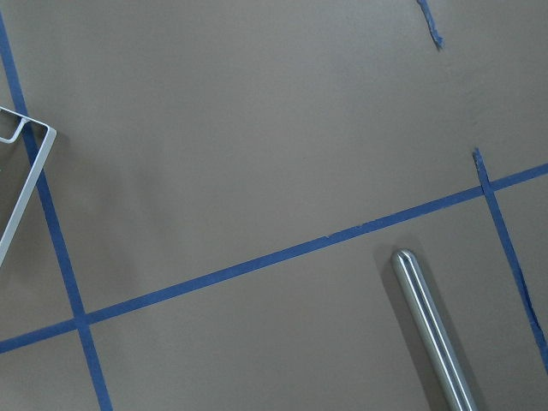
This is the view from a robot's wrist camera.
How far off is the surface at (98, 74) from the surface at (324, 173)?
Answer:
Estimated: 0.231 metres.
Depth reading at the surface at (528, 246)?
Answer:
I'd say 0.389 metres.
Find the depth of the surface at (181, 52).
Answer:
About 0.381 metres from the camera.
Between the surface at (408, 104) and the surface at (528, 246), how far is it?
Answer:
Straight line: 0.183 metres.
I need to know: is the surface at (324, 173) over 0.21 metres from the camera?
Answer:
yes
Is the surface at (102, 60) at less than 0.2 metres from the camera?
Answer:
no
